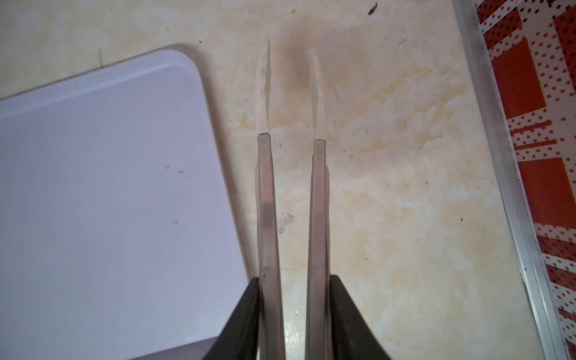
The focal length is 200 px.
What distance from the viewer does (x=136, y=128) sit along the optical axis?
0.199 m

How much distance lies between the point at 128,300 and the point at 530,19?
1.502 ft

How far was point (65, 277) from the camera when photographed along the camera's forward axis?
0.647 feet

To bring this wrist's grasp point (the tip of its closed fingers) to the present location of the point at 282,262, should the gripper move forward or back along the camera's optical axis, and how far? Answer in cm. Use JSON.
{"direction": "forward", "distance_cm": 9.6}

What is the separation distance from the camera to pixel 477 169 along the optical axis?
7.30 inches

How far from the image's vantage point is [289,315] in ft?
0.618

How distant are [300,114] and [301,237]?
0.110 metres

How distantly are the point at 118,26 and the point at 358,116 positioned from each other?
0.260 meters

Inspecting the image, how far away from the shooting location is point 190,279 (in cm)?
19.1

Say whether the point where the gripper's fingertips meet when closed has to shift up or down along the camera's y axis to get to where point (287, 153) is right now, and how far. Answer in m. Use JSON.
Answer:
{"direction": "up", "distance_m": 0.071}

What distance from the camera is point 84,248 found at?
19.7cm

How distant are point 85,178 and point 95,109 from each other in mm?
65

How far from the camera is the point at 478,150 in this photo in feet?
0.610

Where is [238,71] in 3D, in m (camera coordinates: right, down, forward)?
(-0.053, -0.097, 0.200)

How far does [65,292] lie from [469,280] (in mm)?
382

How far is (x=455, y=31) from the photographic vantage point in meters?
0.191

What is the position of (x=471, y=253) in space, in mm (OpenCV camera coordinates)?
(163, 66, 183)

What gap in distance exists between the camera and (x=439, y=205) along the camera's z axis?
7.31 inches

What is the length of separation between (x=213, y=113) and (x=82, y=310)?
0.720 ft

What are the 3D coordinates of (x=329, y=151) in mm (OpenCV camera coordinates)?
(36, -21, 192)

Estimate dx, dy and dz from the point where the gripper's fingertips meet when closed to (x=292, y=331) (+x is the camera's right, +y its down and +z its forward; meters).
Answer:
(0.002, 0.084, 0.093)

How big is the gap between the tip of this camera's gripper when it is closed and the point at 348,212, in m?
0.111
